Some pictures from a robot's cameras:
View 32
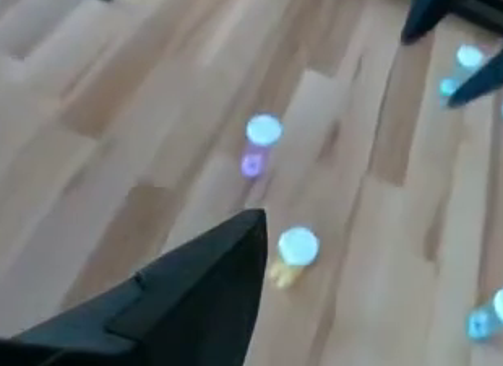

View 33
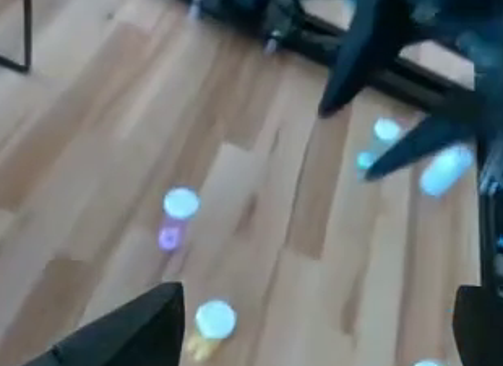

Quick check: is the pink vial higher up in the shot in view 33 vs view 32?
no
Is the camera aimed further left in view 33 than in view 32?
no
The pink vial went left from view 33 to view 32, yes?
no
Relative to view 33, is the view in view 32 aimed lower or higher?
lower
